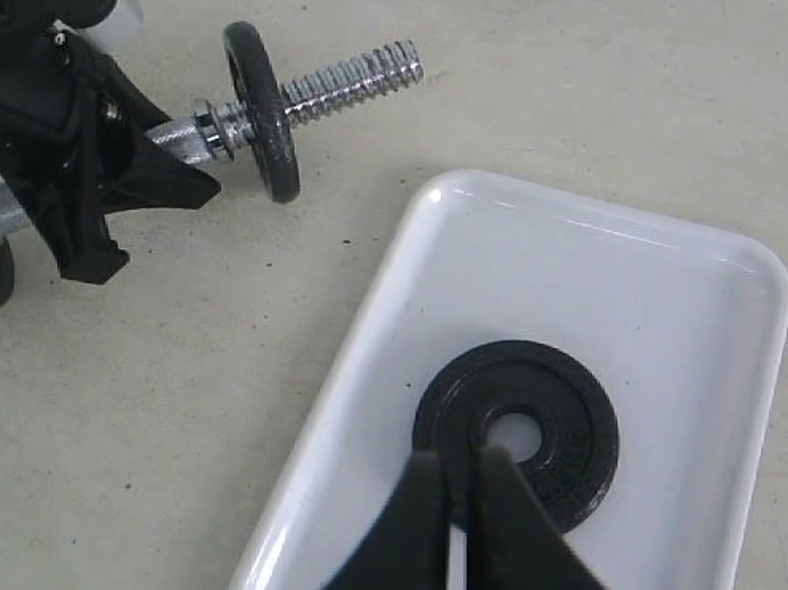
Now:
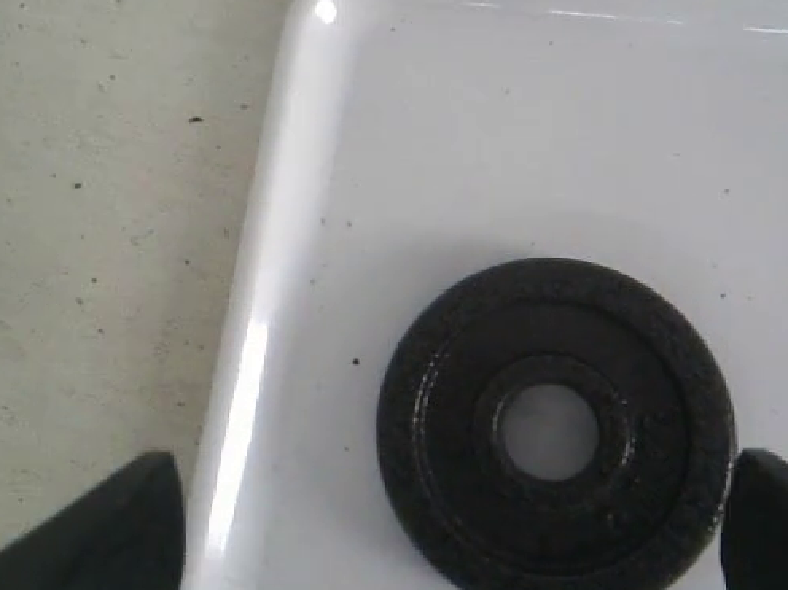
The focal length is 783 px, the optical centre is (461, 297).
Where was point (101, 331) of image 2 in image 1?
[262, 345]
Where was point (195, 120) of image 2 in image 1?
[345, 241]
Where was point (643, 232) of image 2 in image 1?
[588, 341]
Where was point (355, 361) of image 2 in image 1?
[408, 385]
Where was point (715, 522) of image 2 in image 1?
[598, 494]
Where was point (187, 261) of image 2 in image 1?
[322, 315]
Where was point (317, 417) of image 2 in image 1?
[379, 412]
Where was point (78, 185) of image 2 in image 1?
[270, 264]
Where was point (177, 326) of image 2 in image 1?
[308, 350]
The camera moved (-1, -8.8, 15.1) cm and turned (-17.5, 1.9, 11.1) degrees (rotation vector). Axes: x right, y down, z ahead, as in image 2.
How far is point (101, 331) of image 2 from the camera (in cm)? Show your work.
Match in image 1: (262, 345)
Lens distortion: small
With the camera's turn undone = (262, 345) rotated by (17.5, -1.9, -11.1) degrees = (219, 145)
Parallax in y = 145 - 331 = -186 px
Pixels from centre = 145 - 297 = -152 px
Depth = (focal length * move down - pixels from centre * move ahead) / parallax = (783 * (-8.8) - (-152) * 15.1) / (-186) = (-6890.4 - (-2295.2)) / (-186) = -4595.2 / (-186) = 24.7 cm
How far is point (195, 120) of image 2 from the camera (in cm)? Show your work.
Match in image 1: (345, 241)
Lens distortion: small
With the camera's turn undone = (345, 241) rotated by (17.5, -1.9, -11.1) degrees = (276, 16)
Parallax in y = 16 - 120 = -104 px
Pixels from centre = 16 - 297 = -281 px
Depth = (focal length * move down - pixels from centre * move ahead) / parallax = (783 * (-8.8) - (-281) * 15.1) / (-104) = (-6890.4 - (-4243.1)) / (-104) = -2647.3 / (-104) = 25.5 cm
